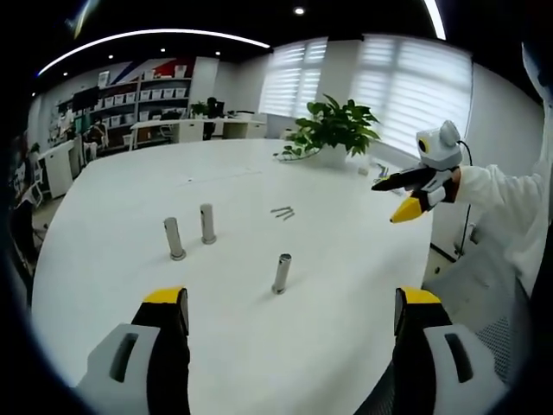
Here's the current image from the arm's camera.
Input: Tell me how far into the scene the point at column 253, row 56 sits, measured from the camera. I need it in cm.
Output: around 371.7 cm
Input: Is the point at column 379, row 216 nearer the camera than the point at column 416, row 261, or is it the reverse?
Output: the point at column 416, row 261
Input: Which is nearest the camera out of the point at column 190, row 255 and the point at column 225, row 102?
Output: the point at column 190, row 255
